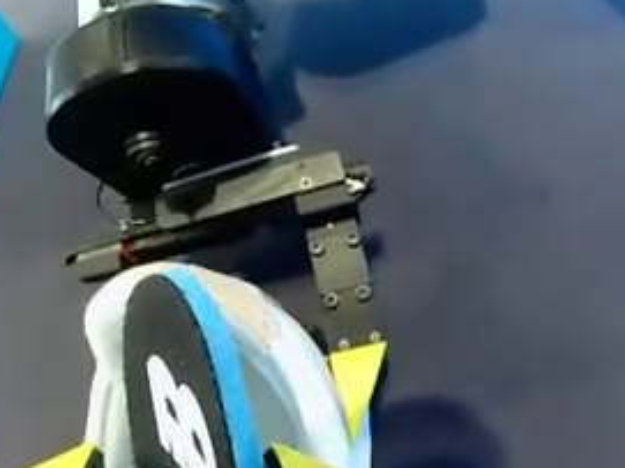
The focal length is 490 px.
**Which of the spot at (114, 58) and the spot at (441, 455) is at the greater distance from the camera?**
spot at (441, 455)

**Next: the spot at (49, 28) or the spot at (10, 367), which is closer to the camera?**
spot at (10, 367)

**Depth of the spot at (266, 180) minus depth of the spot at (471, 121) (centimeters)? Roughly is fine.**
-10

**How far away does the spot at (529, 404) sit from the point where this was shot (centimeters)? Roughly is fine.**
19

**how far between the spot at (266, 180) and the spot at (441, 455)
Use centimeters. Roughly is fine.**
13

